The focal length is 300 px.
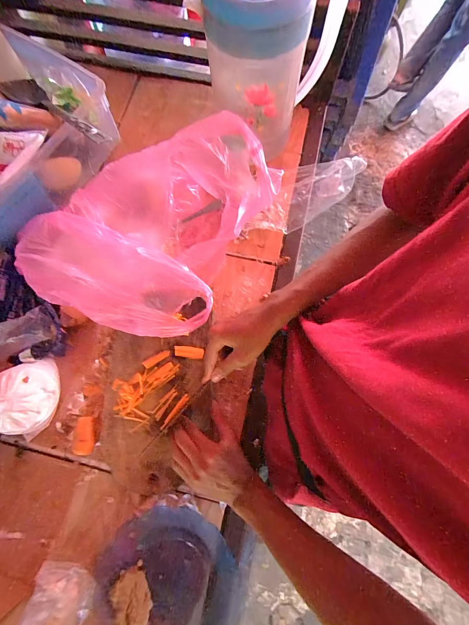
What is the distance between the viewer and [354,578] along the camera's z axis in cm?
29.1

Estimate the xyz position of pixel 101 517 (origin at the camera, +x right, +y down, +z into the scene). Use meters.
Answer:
(-0.195, 0.303, 0.439)

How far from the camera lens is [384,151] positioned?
6.032 ft

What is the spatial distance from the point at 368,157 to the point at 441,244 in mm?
1968

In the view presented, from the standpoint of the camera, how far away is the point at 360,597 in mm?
277

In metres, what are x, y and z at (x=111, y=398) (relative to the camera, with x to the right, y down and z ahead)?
(-0.196, 0.136, 0.475)

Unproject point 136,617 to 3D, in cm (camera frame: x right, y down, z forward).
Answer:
(-12.8, 39.8, 38.8)

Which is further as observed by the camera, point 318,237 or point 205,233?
point 318,237

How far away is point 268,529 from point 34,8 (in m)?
1.032

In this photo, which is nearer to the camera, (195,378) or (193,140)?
(193,140)

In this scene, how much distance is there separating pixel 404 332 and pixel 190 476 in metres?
0.327

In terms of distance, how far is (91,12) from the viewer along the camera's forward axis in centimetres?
59.9

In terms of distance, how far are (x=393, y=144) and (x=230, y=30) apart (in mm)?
1902

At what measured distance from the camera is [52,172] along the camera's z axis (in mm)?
529

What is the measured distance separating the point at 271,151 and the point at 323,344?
18.24 inches

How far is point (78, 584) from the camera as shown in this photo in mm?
409

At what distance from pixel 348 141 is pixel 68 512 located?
210.3 centimetres

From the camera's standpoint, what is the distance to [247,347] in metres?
0.391

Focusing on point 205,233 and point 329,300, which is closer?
point 329,300

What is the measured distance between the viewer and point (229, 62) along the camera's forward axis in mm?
425

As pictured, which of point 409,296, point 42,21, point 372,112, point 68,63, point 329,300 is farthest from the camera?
point 372,112

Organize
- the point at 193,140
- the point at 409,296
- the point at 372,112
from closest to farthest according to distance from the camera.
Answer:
the point at 409,296 → the point at 193,140 → the point at 372,112

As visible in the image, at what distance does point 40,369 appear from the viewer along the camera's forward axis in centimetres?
44.5
